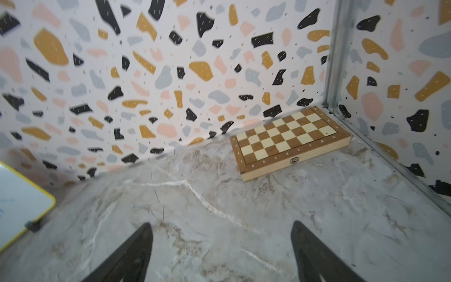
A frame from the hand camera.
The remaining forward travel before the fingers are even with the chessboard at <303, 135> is 0.262 meters.
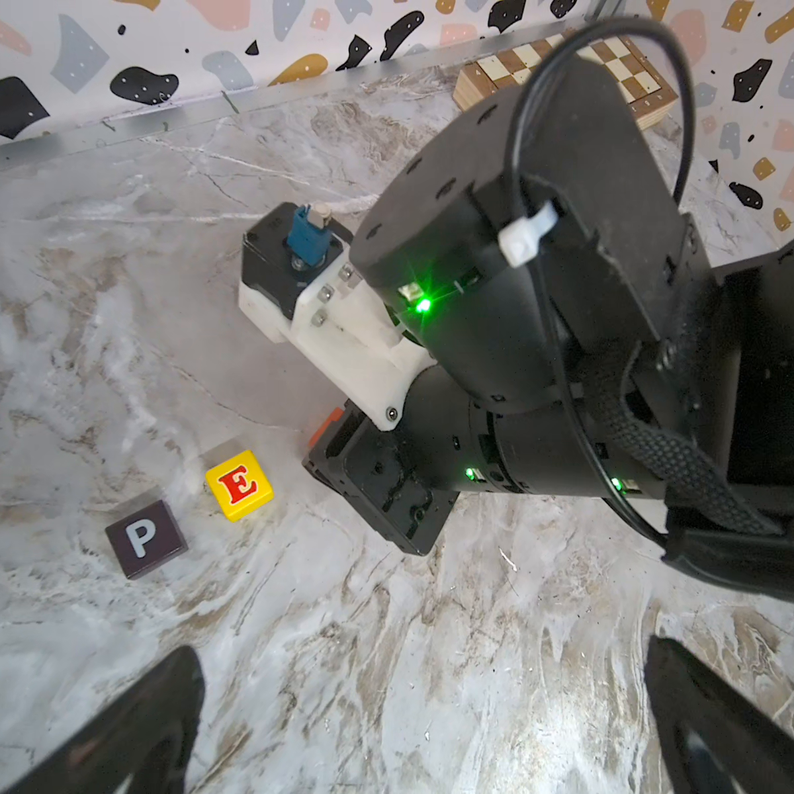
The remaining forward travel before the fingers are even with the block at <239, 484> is 0.151 meters.
